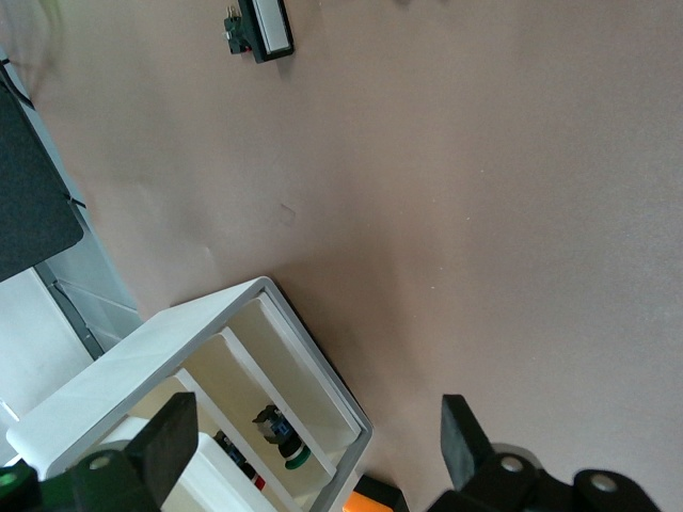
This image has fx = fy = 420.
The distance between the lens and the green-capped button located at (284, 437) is 51 centimeters.
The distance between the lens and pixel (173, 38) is 41 centimeters.
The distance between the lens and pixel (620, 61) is 23 centimeters.
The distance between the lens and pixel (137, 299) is 83 centimeters.
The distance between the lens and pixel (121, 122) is 53 centimeters.
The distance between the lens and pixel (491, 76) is 27 centimeters.
